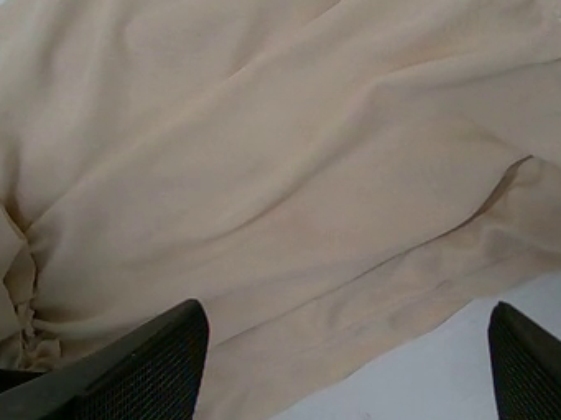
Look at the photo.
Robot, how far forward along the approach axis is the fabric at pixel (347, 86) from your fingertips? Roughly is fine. about 13 centimetres
